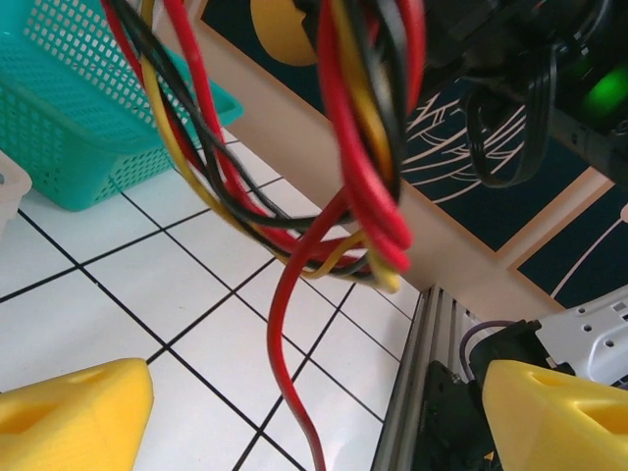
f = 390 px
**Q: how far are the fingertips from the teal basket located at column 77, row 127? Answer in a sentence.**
It measures 28.0 cm.

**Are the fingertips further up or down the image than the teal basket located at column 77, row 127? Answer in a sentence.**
The fingertips are further down in the image.

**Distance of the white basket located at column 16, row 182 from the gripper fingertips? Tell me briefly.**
Something like 25.5 cm.

